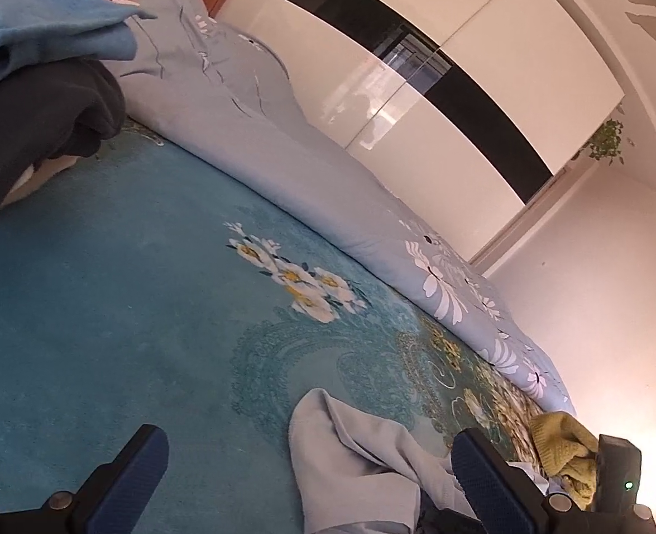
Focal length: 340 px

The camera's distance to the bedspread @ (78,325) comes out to 19 centimetres.
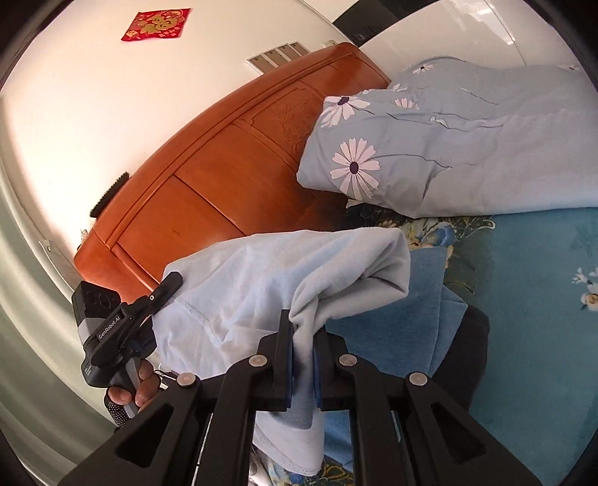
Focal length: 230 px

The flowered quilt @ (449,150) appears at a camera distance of 44 centimetres.
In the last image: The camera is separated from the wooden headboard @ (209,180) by 59 centimetres.
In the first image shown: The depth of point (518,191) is 184 centimetres.
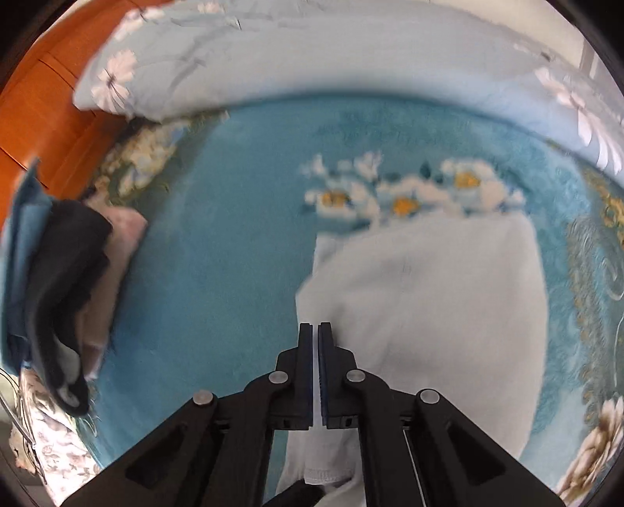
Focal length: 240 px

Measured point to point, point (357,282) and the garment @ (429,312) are 5 centimetres apart.
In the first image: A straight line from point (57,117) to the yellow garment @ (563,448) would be 90 centimetres long.
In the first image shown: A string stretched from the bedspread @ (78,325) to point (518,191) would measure 219 centimetres.
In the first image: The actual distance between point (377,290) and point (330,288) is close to 14 centimetres.
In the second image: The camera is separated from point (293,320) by 11 centimetres.
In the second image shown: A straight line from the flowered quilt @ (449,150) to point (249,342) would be 61 centimetres long.
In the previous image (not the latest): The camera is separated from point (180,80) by 64 centimetres.
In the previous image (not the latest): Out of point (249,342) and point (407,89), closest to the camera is point (249,342).
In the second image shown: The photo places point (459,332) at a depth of 17 centimetres.
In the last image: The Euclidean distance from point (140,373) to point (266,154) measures 29 centimetres.
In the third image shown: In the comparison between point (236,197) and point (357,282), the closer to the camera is point (357,282).
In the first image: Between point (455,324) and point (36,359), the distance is 72 centimetres.
